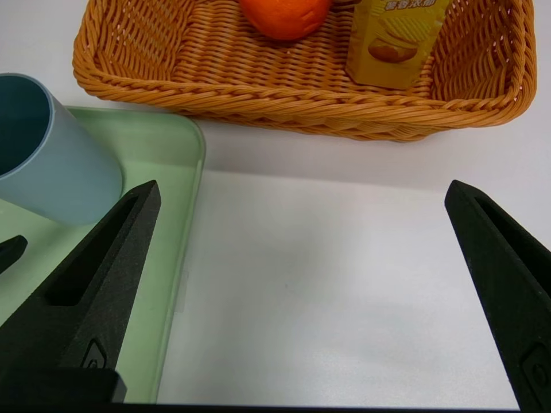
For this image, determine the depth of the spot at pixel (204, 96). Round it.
Looks like 23 centimeters.
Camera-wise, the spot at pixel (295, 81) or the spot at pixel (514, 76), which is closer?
The spot at pixel (514, 76), by the look of it.
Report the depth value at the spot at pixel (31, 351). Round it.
Somewhere near 6 centimeters.
